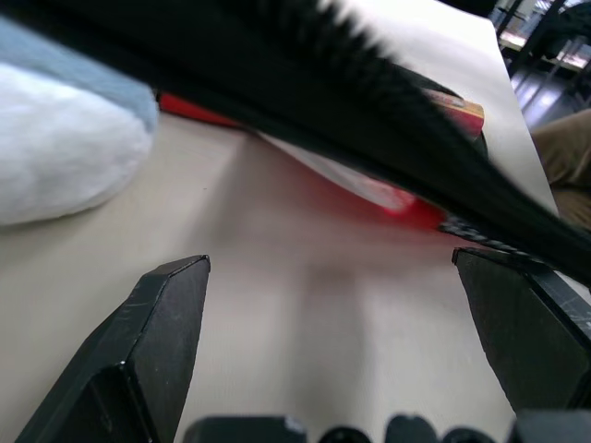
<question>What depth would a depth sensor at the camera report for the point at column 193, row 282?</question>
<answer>Approximately 8.9 centimetres.</answer>
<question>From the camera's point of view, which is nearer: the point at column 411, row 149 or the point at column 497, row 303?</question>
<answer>The point at column 411, row 149.</answer>
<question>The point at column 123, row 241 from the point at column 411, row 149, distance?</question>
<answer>Approximately 10.4 centimetres.</answer>
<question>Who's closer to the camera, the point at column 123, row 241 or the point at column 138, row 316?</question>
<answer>The point at column 138, row 316.</answer>
